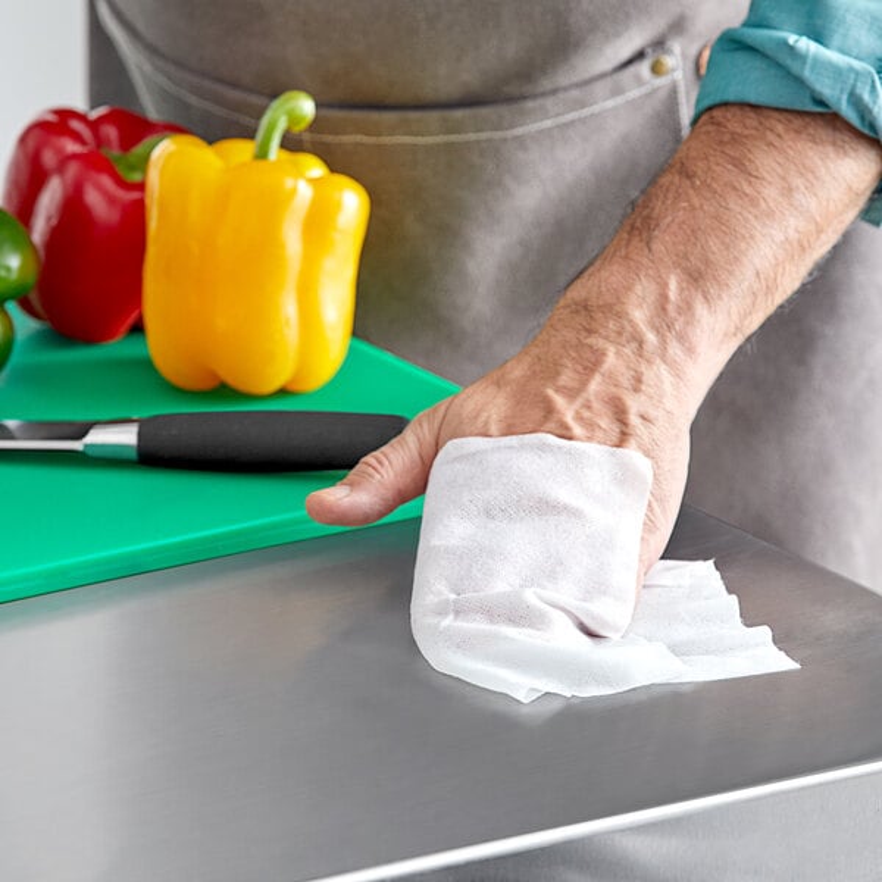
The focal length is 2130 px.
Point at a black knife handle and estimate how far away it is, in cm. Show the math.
Pixel: (262, 440)
Edge pixels: (138, 443), (400, 431)
Size in the image = √((400 − 138)² + (443 − 431)²) = 262 px
True size ≈ 10.1 cm
Depth = focal length × true size / size in the image = 2130 × 10.1 / 262 = 82.1 cm
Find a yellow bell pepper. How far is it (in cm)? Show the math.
Pixel: (252, 259)
Edge pixels: (243, 391), (278, 97)
Size in the image = √((278 − 243)² + (391 − 97)²) = 296 px
True size ≈ 13.1 cm
Depth = focal length × true size / size in the image = 2130 × 13.1 / 296 = 94.3 cm
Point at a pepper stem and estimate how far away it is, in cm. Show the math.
Pixel: (282, 122)
Edge pixels: (255, 158), (307, 94)
Size in the image = √((307 − 255)² + (158 − 94)²) = 82 px
True size ≈ 3.7 cm
Depth = focal length × true size / size in the image = 2130 × 3.7 / 82 = 96.1 cm
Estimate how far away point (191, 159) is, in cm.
94.8
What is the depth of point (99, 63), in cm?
124.6
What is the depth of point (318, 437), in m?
0.821
